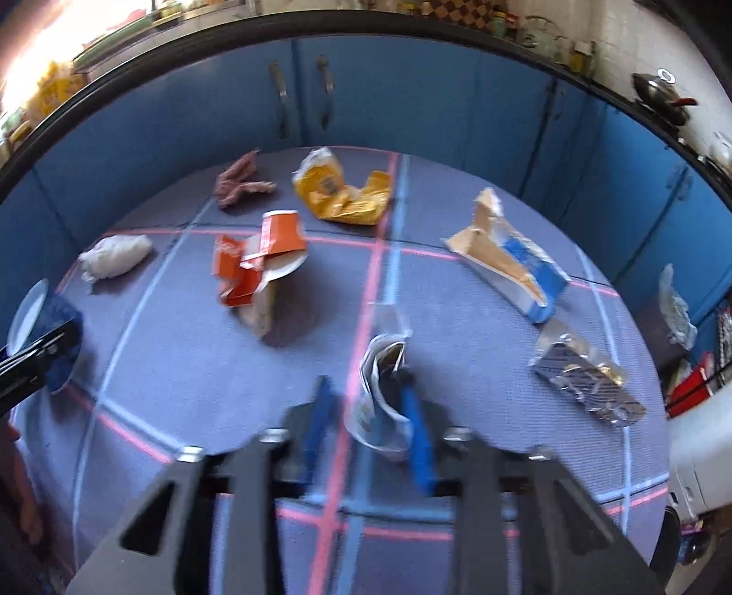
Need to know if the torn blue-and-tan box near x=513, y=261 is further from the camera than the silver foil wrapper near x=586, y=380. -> yes
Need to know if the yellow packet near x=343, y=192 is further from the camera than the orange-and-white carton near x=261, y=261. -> yes
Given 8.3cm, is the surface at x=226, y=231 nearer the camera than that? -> no
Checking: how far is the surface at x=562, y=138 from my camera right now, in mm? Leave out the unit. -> 707
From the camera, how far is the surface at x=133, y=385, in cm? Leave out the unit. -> 12.1
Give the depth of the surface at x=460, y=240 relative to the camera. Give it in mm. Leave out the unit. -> 182
